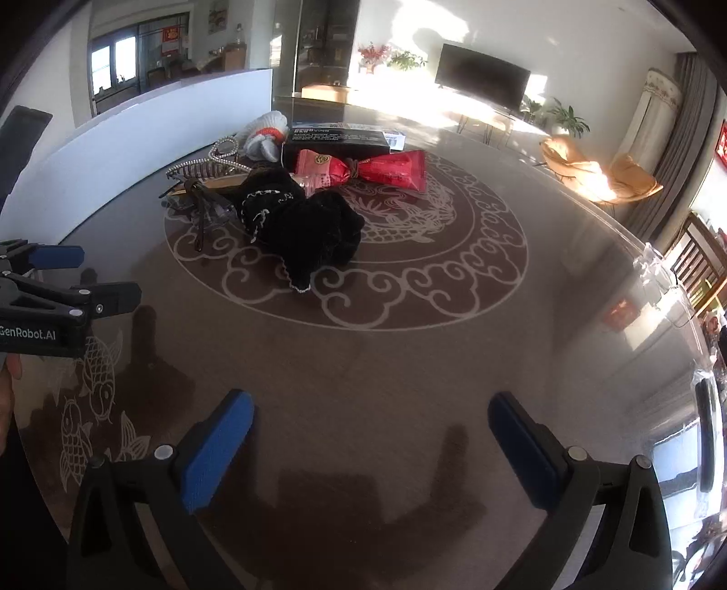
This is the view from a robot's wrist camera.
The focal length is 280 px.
Question: From the camera, how far is the spot at pixel column 357, row 333?
Answer: approximately 146 mm

Question: What's the camera depth reading for the spot at pixel column 512, row 521?
Answer: approximately 91 mm

Question: Tell me how far into the scene the spot at pixel column 374, row 120 sits, measured from the camera.
Answer: approximately 430 mm

Question: distance from camera to the black bow at column 309, row 227?
Answer: approximately 147 mm

Question: Give the depth of the red packet at column 364, row 170 relative to the camera.
Answer: approximately 229 mm

